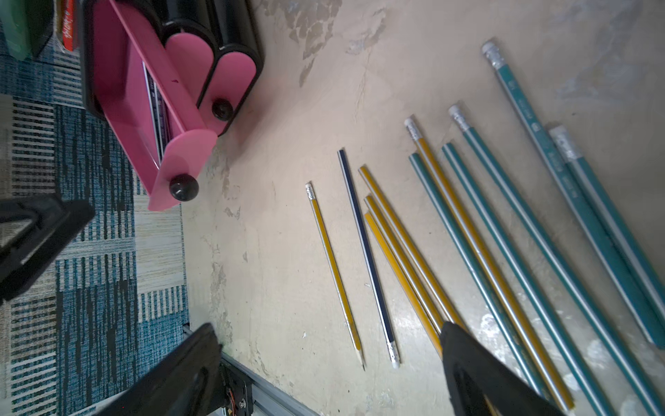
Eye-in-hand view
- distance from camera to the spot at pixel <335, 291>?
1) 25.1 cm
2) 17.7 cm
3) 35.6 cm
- 1
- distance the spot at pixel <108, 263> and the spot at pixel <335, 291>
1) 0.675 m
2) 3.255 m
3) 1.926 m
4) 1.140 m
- 1
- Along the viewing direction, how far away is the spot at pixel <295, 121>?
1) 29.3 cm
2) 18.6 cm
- 1
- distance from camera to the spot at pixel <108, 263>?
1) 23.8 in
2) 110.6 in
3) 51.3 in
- 1
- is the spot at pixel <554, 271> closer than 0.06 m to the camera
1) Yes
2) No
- 2
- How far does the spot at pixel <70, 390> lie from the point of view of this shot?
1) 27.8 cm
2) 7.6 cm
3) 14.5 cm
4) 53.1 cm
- 4
